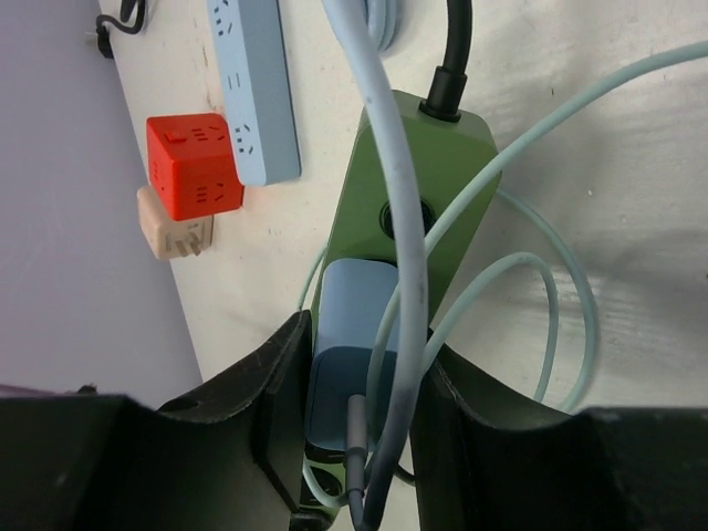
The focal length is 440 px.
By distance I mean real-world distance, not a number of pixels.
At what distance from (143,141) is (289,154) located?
39.7 centimetres

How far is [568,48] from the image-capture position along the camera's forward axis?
13.8 cm

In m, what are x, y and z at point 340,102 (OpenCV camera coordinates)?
(-0.012, -0.092, 0.235)

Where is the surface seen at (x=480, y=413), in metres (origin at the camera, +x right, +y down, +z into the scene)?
(0.019, 0.023, 0.070)

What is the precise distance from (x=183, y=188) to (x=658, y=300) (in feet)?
1.00

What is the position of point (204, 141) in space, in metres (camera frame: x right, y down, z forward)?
(-0.121, -0.100, 0.329)

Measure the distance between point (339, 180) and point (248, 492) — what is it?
20.7cm

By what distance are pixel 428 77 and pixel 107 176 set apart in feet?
1.92

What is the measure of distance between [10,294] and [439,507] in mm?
675

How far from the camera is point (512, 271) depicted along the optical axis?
0.18 meters

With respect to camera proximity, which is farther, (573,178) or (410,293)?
(573,178)

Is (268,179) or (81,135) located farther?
(81,135)

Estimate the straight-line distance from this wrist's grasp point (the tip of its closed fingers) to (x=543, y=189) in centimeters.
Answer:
8.3

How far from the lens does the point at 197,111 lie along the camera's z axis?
1.310 feet

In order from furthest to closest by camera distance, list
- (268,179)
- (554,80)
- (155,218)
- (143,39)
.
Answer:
(143,39), (155,218), (268,179), (554,80)

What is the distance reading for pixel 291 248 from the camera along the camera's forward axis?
0.33 meters

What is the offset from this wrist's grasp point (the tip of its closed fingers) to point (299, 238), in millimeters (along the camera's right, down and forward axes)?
(-44, -42, 162)

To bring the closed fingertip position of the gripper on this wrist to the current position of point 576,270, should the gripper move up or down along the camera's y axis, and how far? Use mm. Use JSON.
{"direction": "up", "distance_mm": 19}

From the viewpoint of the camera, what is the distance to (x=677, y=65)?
0.12m

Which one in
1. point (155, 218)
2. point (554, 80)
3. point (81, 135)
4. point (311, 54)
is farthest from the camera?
point (81, 135)

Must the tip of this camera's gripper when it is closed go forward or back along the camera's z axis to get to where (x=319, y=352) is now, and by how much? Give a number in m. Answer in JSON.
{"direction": "back", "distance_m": 0.035}

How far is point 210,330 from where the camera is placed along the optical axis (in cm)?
56.8

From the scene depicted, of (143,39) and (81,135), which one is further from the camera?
(81,135)

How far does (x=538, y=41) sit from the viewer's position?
0.14m

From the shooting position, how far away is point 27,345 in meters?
0.58

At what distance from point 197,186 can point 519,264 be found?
0.831ft

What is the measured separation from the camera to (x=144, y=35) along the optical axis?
18.01 inches
